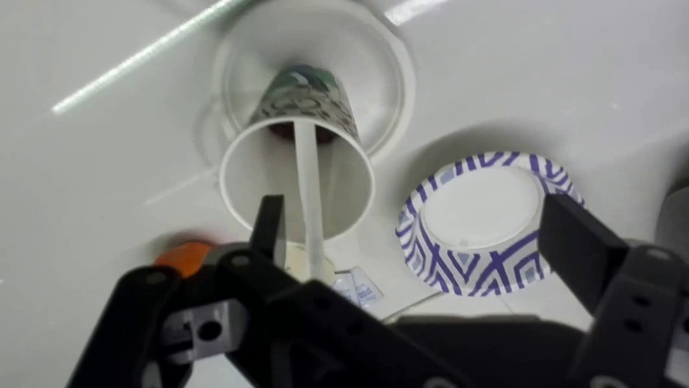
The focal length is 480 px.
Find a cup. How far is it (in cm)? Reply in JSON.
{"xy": [268, 156], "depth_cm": 34.5}
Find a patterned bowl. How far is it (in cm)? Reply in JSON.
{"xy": [470, 214], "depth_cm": 42.2}
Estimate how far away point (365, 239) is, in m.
0.44
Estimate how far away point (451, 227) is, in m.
0.43
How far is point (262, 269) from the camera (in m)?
0.11
